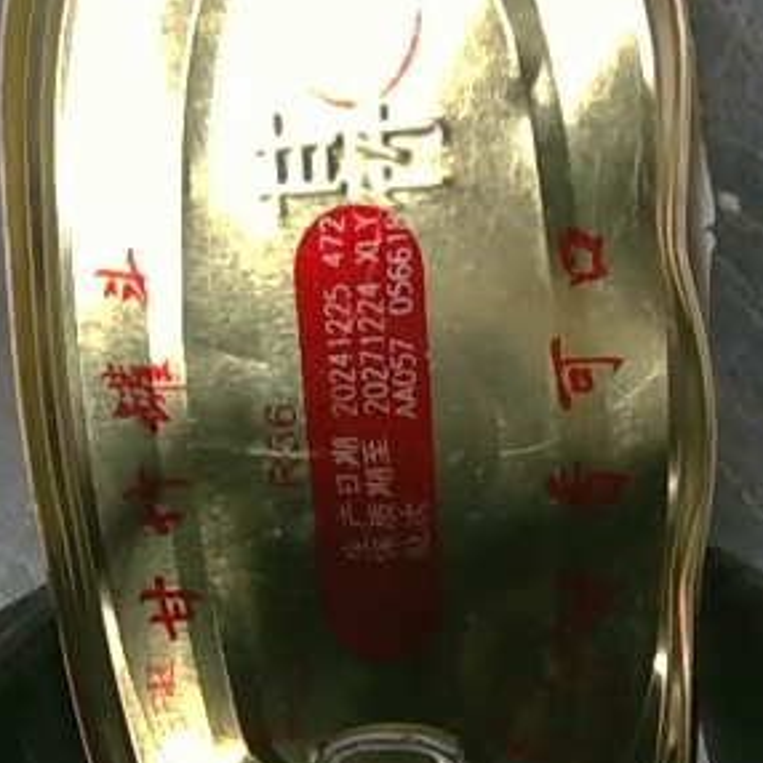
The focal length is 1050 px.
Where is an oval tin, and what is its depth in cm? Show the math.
Location: (353, 174)
Opposite edges: (28, 441), (711, 432)
Apparent span = √((711 - 28)² + (441 - 432)²) = 683 px
Physical span ≈ 7.3 cm
Distance from the camera = focal length × physical span / apparent span = 1050 × 7.3 / 683 = 11.2 cm
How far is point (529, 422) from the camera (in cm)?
10.9
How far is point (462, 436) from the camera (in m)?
0.111
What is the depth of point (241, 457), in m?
0.114
